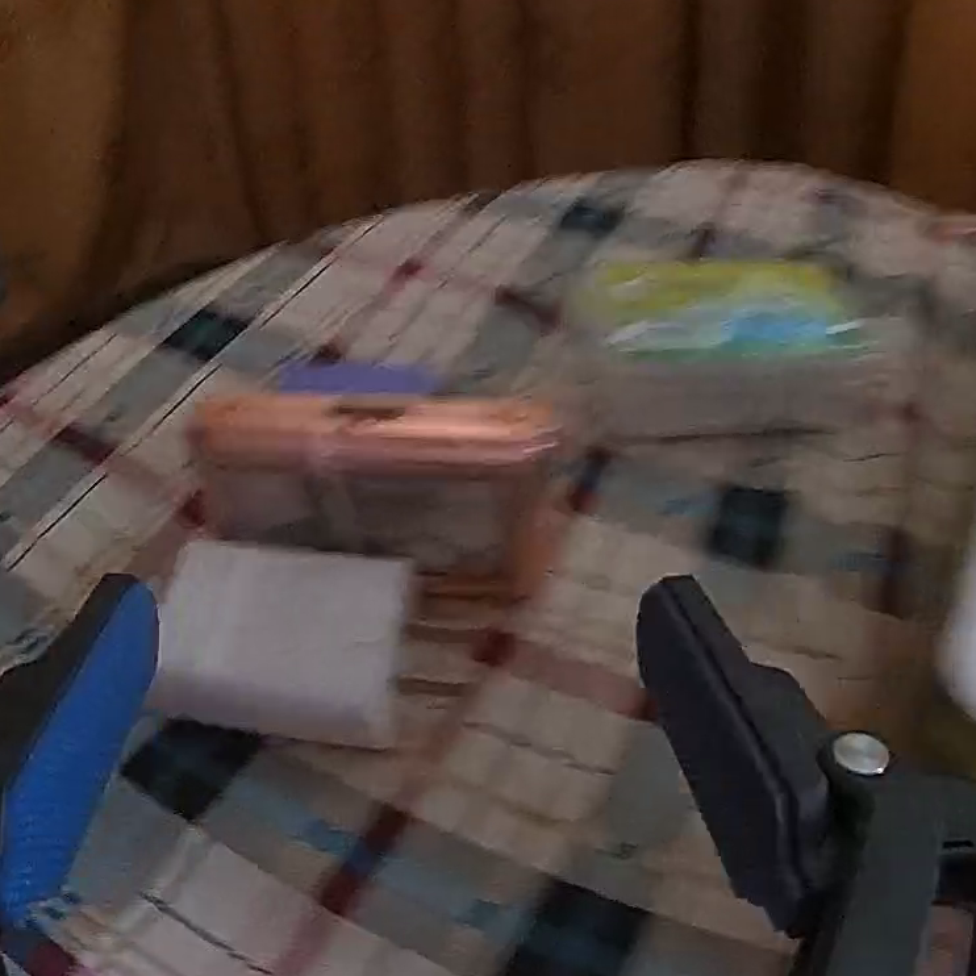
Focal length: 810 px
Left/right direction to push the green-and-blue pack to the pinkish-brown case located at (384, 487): left.
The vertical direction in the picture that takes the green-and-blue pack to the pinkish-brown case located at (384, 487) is down.
